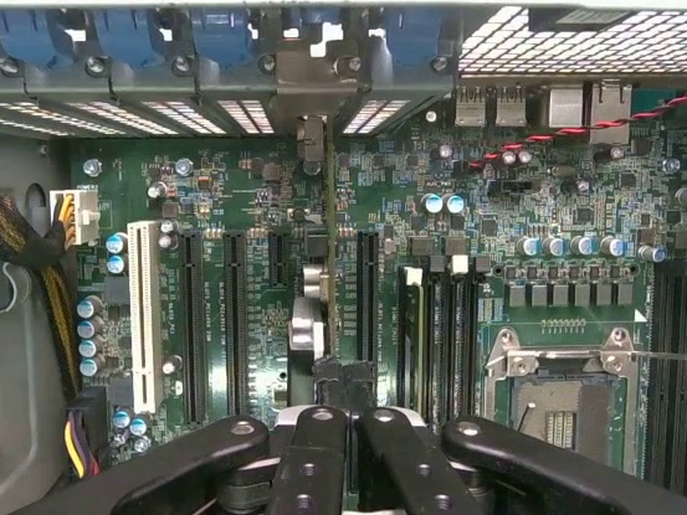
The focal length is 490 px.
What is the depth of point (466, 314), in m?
0.231
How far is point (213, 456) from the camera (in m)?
0.090
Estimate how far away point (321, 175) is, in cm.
22.6
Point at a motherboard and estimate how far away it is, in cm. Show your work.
Pixel: (486, 286)
Endpoints: (79, 278), (654, 292)
Span in pixels = √((654 - 79)² + (292 - 278)²) = 575 px
Actual span ≈ 27.5 cm
Depth = focal length · actual span / span in pixels = 490 · 27.5 / 575 = 23.4 cm
